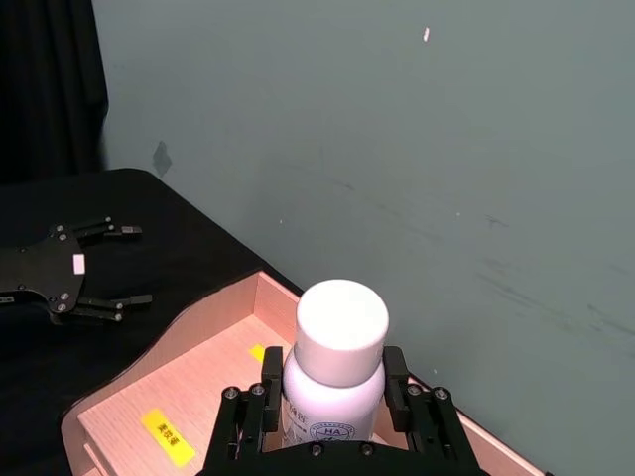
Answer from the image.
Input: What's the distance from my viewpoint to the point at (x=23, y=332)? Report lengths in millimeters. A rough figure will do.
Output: 424
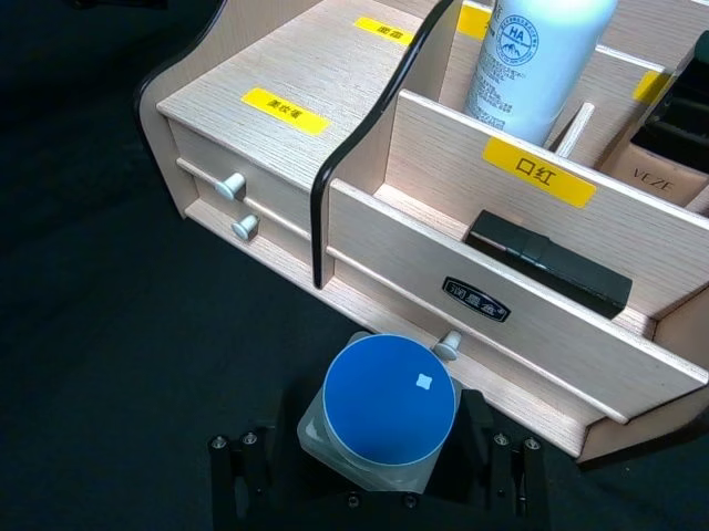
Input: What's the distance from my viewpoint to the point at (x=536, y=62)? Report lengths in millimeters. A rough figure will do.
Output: 170
